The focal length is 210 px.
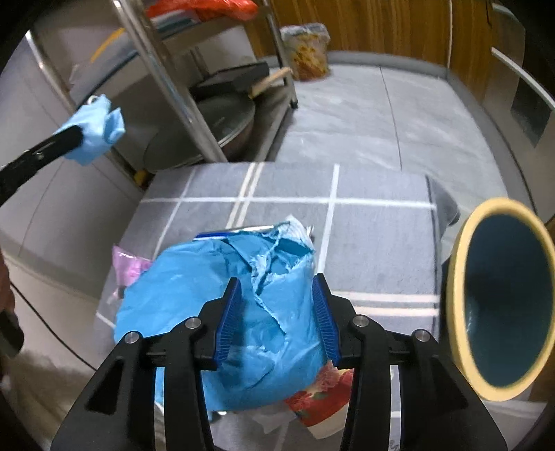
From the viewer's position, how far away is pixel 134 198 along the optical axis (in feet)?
1.91

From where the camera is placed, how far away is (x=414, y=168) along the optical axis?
1.714ft

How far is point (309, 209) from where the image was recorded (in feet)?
0.88

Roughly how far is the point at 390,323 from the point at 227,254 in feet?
0.56

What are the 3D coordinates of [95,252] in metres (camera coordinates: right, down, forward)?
(-0.548, 0.070, 0.460)

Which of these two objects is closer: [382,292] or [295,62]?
[382,292]

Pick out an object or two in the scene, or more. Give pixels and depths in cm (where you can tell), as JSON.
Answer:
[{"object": "pink wrapper", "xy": [129, 265], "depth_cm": 16.6}, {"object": "crumpled blue plastic bag", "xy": [207, 295]}, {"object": "red-flowered packet", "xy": [319, 392], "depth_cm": 13.9}, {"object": "grey mat", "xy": [375, 250], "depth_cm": 22.0}]

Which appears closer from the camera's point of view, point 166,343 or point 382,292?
point 166,343

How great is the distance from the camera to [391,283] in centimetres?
19.8

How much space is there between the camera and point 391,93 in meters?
0.73

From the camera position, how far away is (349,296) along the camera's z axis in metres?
0.20

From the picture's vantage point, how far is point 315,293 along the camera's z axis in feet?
0.36

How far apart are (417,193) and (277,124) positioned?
50.0 cm

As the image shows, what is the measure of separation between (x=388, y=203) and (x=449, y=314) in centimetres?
15.2

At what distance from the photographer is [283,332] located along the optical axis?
0.10m

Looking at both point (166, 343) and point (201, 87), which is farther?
point (201, 87)

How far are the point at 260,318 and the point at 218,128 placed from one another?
0.43 m

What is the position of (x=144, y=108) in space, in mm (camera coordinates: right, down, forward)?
(-445, -400, 519)
